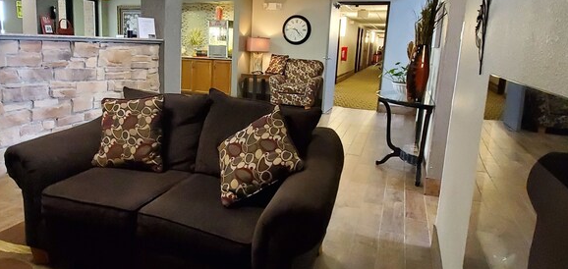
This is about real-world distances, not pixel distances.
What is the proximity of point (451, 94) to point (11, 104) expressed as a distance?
11.5 feet

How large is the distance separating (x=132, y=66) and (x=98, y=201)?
10.1 ft

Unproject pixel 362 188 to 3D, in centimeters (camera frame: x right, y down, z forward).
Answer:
(63, 45, 363)

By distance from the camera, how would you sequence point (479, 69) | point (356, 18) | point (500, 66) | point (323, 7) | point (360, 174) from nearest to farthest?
1. point (500, 66)
2. point (479, 69)
3. point (360, 174)
4. point (323, 7)
5. point (356, 18)

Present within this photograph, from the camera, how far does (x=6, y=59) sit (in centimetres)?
308

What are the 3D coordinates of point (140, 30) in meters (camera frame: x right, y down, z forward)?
(-1.75, -1.25, 4.80)

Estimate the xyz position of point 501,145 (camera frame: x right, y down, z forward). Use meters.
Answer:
(0.49, 0.02, 1.03)

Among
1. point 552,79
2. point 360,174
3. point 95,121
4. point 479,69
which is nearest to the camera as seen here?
point 552,79

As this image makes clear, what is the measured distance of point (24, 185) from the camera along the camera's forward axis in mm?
1963

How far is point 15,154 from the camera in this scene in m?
1.92

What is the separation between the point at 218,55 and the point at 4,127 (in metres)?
5.09

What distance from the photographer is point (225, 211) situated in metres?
1.82

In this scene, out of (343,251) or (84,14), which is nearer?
(343,251)

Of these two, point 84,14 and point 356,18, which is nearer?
point 84,14

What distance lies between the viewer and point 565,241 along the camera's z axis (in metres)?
0.67

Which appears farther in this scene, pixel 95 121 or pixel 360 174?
pixel 360 174

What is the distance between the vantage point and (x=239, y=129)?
225 cm

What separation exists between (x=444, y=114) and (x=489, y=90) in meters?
2.17

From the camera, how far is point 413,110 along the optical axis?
7.57 m

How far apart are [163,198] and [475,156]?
50.1 inches

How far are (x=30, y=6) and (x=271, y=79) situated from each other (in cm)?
399

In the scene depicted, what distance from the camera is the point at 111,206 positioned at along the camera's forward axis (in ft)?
5.91

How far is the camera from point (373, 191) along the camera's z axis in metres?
3.59
